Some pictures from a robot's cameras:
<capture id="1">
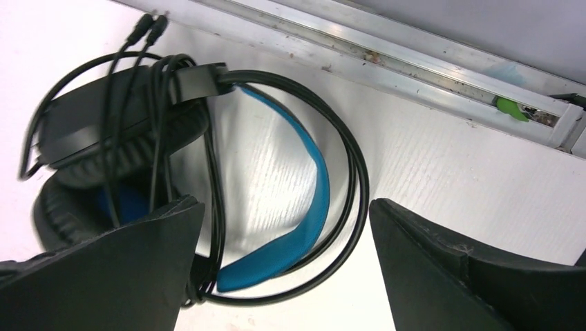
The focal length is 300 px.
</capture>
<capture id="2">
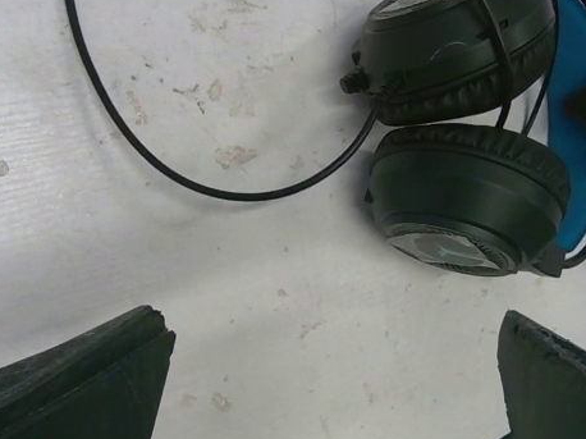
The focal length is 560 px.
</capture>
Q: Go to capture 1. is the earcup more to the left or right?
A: left
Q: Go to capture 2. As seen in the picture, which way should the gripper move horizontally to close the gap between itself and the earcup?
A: right
